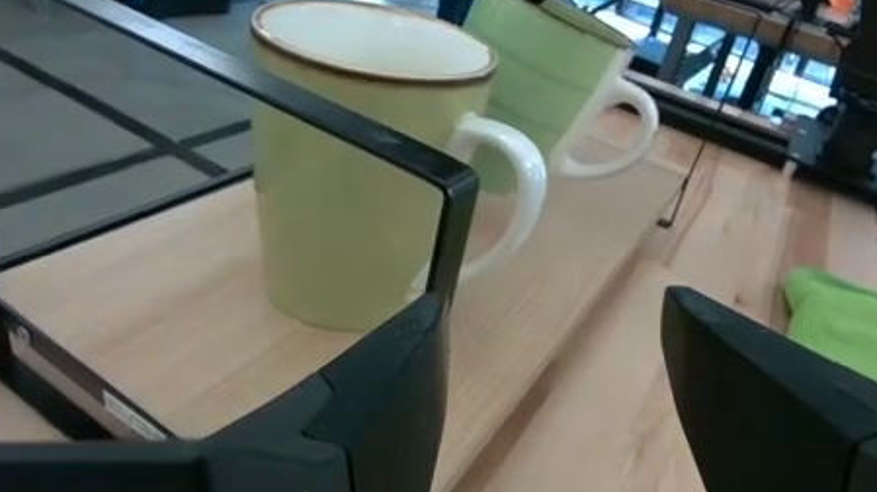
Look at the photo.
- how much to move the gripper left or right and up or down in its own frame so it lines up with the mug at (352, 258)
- 67 mm left, 50 mm down
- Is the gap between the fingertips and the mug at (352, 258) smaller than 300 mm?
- yep
